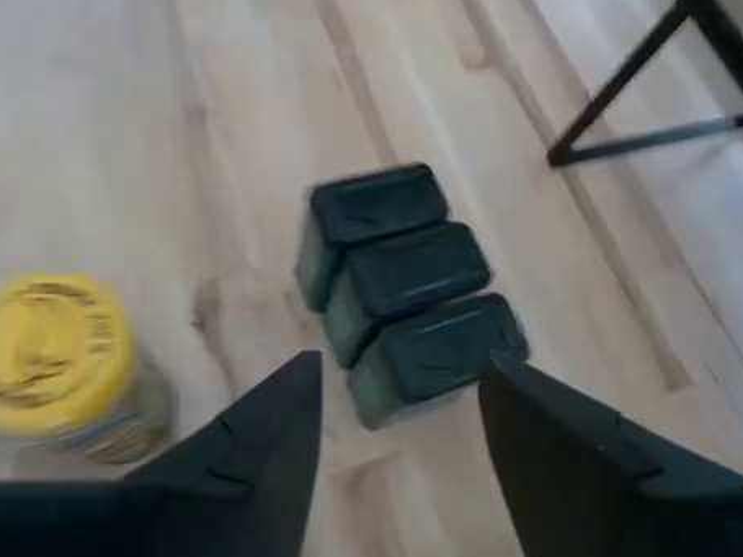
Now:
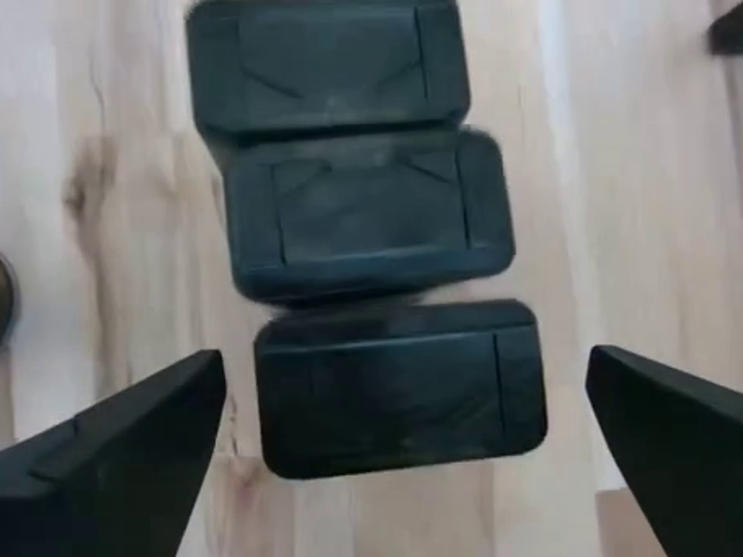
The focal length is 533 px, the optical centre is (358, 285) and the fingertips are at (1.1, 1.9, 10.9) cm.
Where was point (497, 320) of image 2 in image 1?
[489, 302]
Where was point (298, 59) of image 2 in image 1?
[366, 205]
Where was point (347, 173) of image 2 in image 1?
[404, 252]
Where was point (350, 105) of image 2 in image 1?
[396, 221]
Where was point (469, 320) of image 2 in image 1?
[477, 305]
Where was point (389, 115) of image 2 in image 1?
[415, 222]
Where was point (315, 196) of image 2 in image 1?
[394, 265]
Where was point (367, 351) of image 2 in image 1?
[434, 330]
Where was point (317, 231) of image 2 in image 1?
[400, 280]
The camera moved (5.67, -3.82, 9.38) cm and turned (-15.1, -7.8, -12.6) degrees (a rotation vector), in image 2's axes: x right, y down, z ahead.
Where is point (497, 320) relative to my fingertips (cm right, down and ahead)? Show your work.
Same point in image 1: (489, 302)
Lens distortion: small
Corrected for the turn = (489, 302) rotated by (15.1, 7.8, 12.6) degrees = (581, 197)
Parallax in y = 197 - 320 = -123 px
Pixels from centre = 197 - 285 = -88 px
Depth = (focal length * move down - pixels from centre * move ahead) / parallax = (533 * (-3.82) - (-88) * 9.38) / (-123) = (-2036.06 - (-825.44)) / (-123) = -1210.62 / (-123) = 9.8 cm
Right of the camera = (x - centre x) * depth / focal length = (497 - 358) * 9.8 / 533 = 2.6 cm
Down from the camera = (y - centre y) * depth / focal length = (320 - 285) * 9.8 / 533 = 0.6 cm
From the fingertips = (right, down, depth) - fingertips = (2.6, 0.6, 9.8) - (1.1, 1.9, 10.9) = (1.5, -1.3, -1.1) cm
Is that point where the fingertips would close? maybe
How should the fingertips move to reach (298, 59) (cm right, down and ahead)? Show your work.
Same point in image 1: (366, 205)
Lens distortion: small
Corrected for the turn = (366, 205) rotated by (15.1, 7.8, 12.6) degrees = (478, 63)
Parallax in x = 478 - 298 = 180 px
Pixels from centre = 478 - 358 = 120 px
Depth = (focal length * move right - pixels from centre * move ahead) / parallax = (533 * 5.67 - 120 * 9.38) / 180 = (3022.11 - 1125.6) / 180 = 1896.51 / 180 = 10.5 cm
Right of the camera = (x - centre x) * depth / focal length = (298 - 358) * 10.5 / 533 = -1.2 cm
Down from the camera = (y - centre y) * depth / focal length = (59 - 285) * 10.5 / 533 = -4.5 cm
From the fingertips = (right, down, depth) - fingertips = (-1.2, -4.5, 10.5) - (1.1, 1.9, 10.9) = (-2.3, -6.4, -0.4) cm
Is that point where the fingertips would close? no
